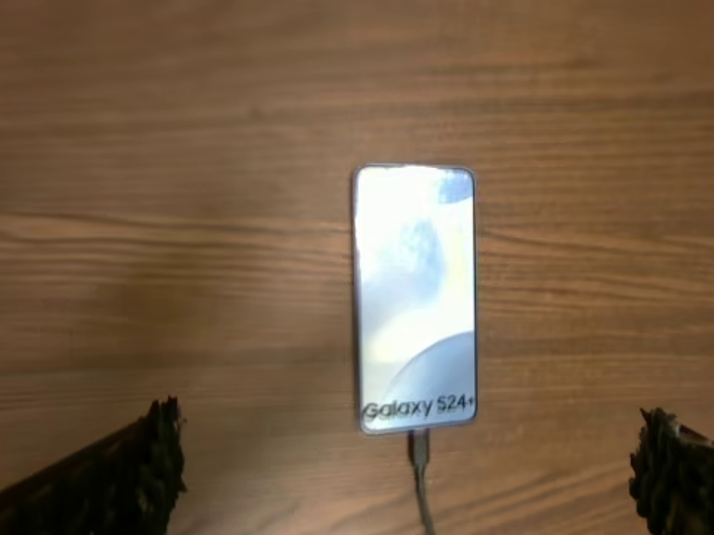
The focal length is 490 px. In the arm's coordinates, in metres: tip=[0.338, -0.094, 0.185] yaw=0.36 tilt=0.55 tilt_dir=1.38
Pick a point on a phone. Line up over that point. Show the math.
Phone: pixel (415, 242)
Spot straight below the gripper: (310, 325)
Gap right in the picture ≈ 0.060 m
Gap up in the picture ≈ 0.050 m
Picture right, in the arm's axes = (cos(yaw), sin(yaw)) = (cos(0.36), sin(0.36)) = (0.936, 0.352)
Picture up, in the arm's axes = (-sin(yaw), cos(yaw)) = (-0.352, 0.936)
Move = gap right × picture right + gap up × picture up = 0.060 × (0.936, 0.352) + 0.050 × (-0.352, 0.936) = (0.039, 0.068) m
Goal = tip + move = (0.338, -0.094) + (0.039, 0.068) = (0.377, -0.026) m
Distance to move = √(0.039² + 0.068²) = 0.078 m
Lined up to begin with (within 0.02 m)? 0.078 ≥ 0.02, so no
